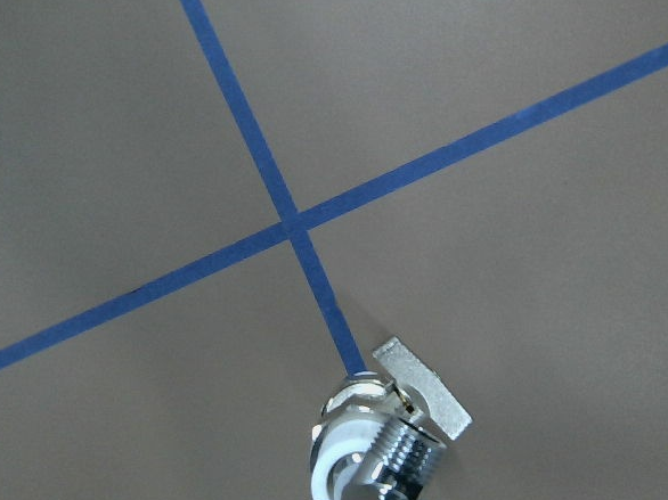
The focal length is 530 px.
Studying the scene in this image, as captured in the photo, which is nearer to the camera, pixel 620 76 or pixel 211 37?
pixel 620 76

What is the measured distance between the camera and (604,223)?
0.841 feet

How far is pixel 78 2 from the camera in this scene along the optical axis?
0.947ft

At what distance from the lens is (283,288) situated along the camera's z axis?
0.908ft

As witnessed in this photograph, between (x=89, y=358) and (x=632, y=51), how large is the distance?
32.2 centimetres

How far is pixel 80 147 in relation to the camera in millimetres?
290

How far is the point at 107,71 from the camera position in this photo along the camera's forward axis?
28.7cm

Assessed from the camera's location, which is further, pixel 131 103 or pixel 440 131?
pixel 131 103

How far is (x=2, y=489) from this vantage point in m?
0.30

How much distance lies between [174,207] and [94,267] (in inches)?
2.24

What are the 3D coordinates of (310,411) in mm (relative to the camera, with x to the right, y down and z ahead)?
(-12, 85, 276)

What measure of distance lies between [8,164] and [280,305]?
175mm

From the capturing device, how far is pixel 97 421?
0.29 metres

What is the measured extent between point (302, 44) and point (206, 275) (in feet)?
0.43

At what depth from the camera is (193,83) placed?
0.28m

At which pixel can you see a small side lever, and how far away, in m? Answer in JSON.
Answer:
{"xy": [423, 385], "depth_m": 0.217}

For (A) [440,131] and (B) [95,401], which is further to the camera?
(B) [95,401]

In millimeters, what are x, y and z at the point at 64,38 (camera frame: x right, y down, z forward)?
(-150, -118, 290)
